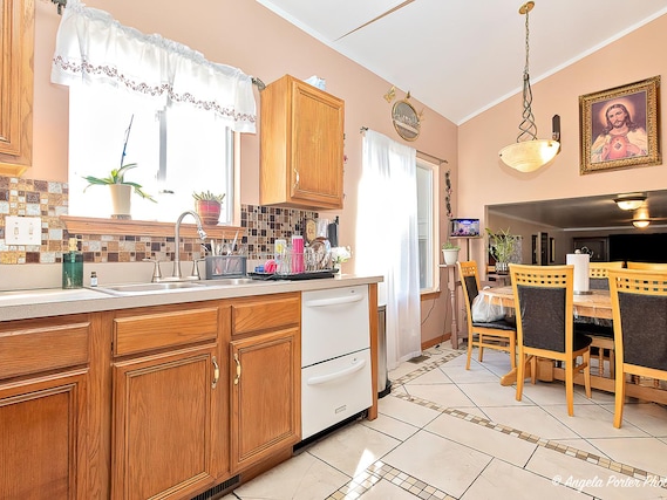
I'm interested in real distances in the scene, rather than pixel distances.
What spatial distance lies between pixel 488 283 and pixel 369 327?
2709 mm

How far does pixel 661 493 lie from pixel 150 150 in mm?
3099

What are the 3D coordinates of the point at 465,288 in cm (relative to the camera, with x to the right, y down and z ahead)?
(128, 37, 341)

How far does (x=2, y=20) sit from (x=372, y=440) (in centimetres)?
250

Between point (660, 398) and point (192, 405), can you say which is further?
point (660, 398)

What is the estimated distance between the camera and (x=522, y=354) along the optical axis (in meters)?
2.59

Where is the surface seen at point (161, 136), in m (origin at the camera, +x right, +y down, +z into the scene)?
(-1.02, -0.68, 2.18)

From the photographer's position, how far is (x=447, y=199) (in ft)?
15.0

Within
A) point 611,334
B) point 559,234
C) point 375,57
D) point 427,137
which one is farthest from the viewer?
point 559,234

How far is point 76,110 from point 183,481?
183cm

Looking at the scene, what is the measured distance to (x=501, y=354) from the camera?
12.5 feet

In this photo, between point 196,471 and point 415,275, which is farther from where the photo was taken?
point 415,275

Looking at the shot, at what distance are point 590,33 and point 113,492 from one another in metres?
4.96

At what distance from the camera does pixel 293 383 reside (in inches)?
71.8

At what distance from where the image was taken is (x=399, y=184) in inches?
142

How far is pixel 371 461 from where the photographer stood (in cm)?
186

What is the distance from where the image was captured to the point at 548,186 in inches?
159

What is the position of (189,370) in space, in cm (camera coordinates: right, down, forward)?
(-57, 48, 146)

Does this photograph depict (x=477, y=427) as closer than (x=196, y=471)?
No

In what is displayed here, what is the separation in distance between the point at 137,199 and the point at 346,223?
161 cm

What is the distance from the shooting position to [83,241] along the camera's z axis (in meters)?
1.77

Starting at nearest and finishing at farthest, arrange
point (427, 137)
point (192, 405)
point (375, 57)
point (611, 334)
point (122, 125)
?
point (192, 405) < point (122, 125) < point (611, 334) < point (375, 57) < point (427, 137)

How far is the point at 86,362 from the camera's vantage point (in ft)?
4.02
